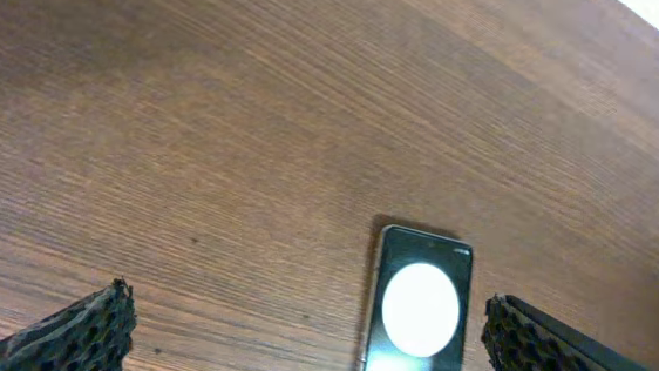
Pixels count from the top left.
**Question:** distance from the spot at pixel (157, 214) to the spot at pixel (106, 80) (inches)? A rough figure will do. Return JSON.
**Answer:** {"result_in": 3}

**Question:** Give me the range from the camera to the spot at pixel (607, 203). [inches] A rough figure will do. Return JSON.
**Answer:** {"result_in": 13}

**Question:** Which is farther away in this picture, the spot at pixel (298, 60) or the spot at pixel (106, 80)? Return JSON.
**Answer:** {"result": "spot at pixel (298, 60)"}

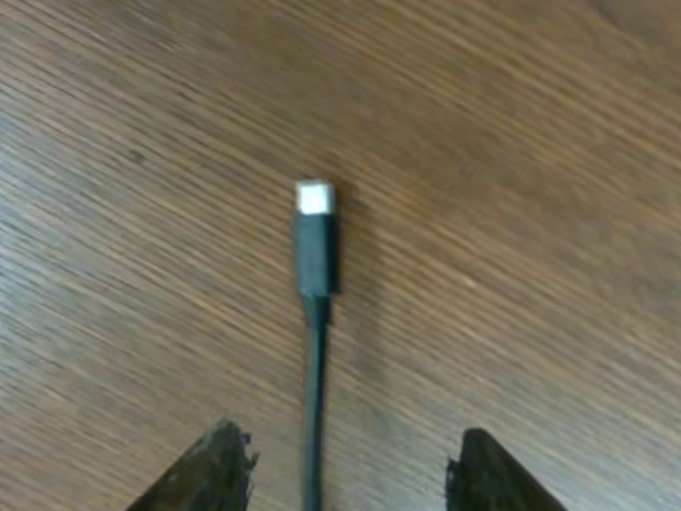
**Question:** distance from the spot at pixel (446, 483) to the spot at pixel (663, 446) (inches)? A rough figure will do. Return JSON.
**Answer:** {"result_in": 2}

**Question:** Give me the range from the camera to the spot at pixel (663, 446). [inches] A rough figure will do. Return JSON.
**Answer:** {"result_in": 6}

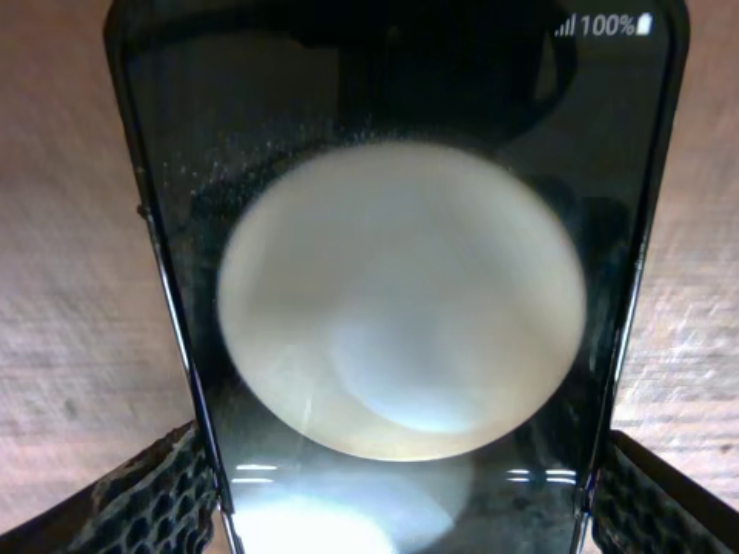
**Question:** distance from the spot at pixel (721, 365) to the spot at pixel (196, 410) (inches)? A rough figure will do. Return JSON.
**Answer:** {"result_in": 4}

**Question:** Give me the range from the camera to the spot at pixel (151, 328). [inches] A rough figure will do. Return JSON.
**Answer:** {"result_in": 3}

